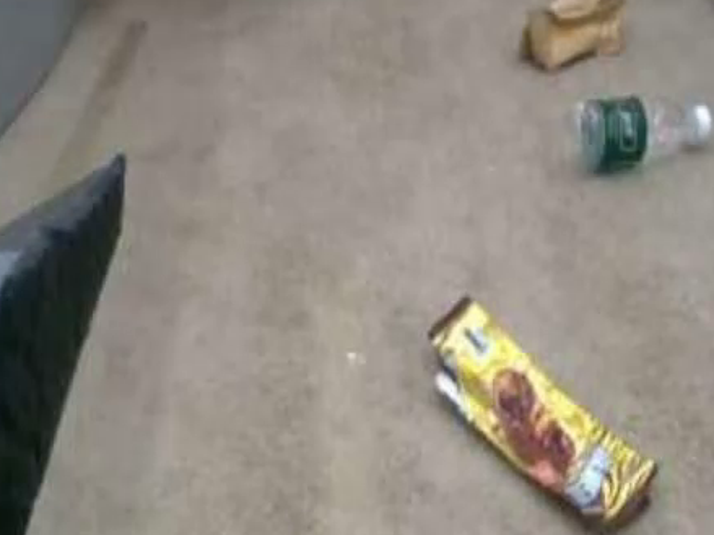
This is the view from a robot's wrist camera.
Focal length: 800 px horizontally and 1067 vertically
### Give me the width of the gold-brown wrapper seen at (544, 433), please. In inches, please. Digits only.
3

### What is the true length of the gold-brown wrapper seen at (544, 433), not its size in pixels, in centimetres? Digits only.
21

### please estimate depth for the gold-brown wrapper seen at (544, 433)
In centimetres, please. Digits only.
62

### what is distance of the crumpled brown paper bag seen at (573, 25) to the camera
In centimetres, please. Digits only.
116

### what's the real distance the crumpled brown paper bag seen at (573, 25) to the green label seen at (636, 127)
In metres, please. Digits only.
0.29

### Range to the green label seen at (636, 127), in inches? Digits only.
35

